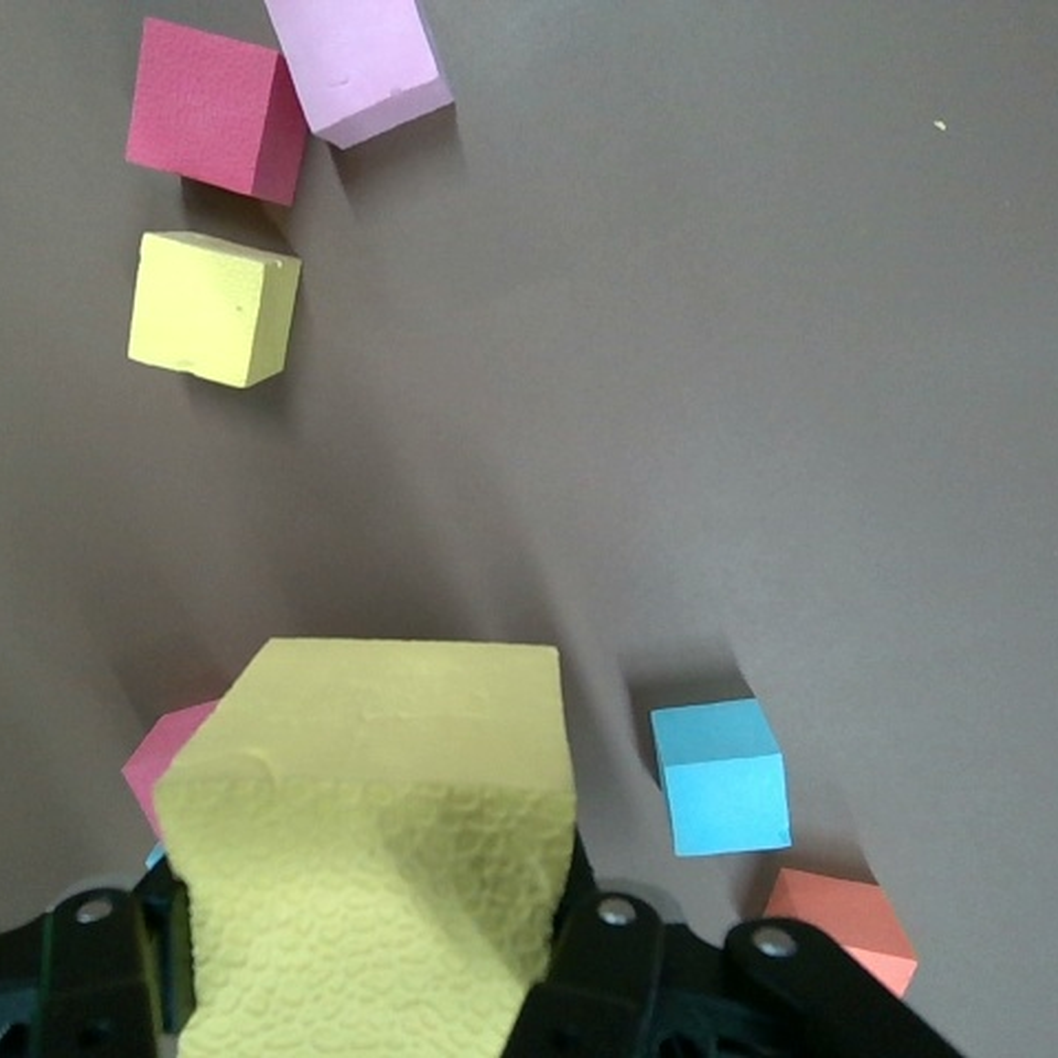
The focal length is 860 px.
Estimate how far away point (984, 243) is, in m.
0.402
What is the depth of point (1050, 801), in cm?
49.1
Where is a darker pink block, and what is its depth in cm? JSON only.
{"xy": [150, 750], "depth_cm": 49.7}
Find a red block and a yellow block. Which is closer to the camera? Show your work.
Red block: pixel (856, 913), depth ≈ 49.5 cm
Yellow block: pixel (212, 298), depth ≈ 39.0 cm
Depths: 39.0 < 49.5
Closer to the camera: yellow block
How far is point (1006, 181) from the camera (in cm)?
39.3
